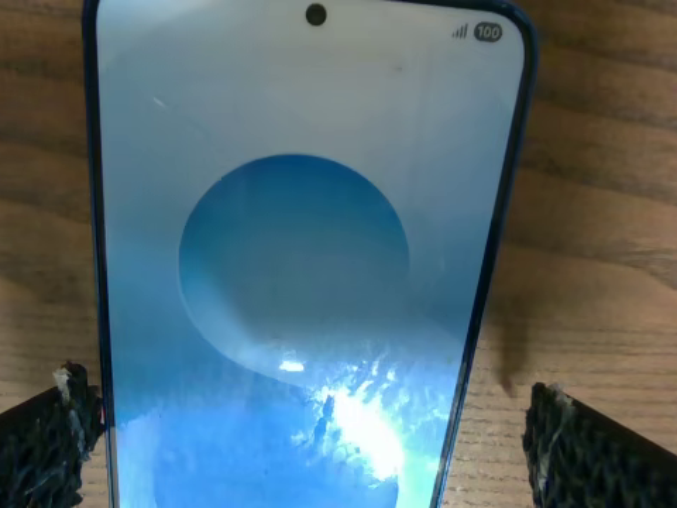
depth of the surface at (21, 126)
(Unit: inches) 3 inches
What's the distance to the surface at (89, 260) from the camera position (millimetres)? 92 millimetres
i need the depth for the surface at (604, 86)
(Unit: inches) 4 inches
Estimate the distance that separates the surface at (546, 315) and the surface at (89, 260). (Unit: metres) 0.10 metres
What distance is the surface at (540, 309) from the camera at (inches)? 4 inches
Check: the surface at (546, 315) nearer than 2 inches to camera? No
